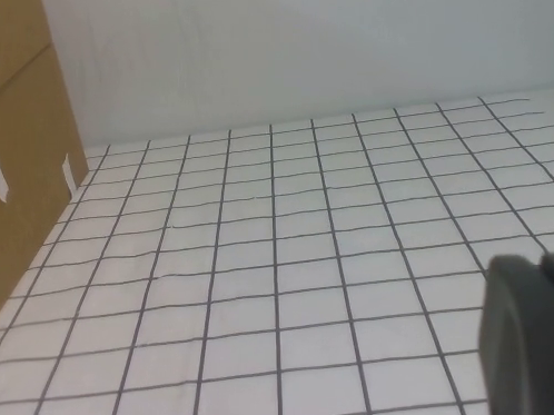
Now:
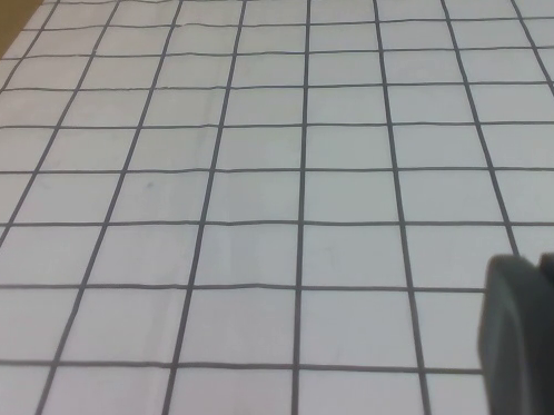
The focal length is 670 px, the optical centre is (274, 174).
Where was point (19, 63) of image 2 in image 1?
[5, 334]
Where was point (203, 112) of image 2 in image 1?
[181, 368]
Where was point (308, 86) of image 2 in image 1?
[280, 329]
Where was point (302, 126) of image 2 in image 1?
[276, 373]
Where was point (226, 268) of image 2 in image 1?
out of view
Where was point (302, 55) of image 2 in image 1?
[271, 296]
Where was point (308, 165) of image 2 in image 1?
out of view
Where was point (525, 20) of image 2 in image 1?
[471, 244]
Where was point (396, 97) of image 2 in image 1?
[362, 333]
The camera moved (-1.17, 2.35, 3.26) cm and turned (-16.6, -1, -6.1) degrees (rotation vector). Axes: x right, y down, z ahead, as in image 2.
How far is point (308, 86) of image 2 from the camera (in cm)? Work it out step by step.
Same point in image 1: (280, 329)
Lens distortion: small
Without the rotation = (280, 329) rotated by (16.6, 1, 6.1) degrees = (286, 133)
Shift in y = 133 - 86 = 47 px
Pixels from centre = 133 - 174 = -41 px
Depth = (focal length * move down - pixels from centre * move ahead) / shift = (670 * 2.35 - (-41) * 3.26) / 47 = (1574.5 - (-133.66)) / 47 = 1708.16 / 47 = 36.3 cm
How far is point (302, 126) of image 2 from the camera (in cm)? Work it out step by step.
Same point in image 1: (276, 373)
Lens distortion: small
Without the rotation = (276, 373) rotated by (16.6, 1, 6.1) degrees = (277, 173)
Shift in y = 173 - 126 = 47 px
Pixels from centre = 173 - 174 = -1 px
Depth = (focal length * move down - pixels from centre * move ahead) / shift = (670 * 2.35 - (-1) * 3.26) / 47 = (1574.5 - (-3.26)) / 47 = 1577.76 / 47 = 33.6 cm
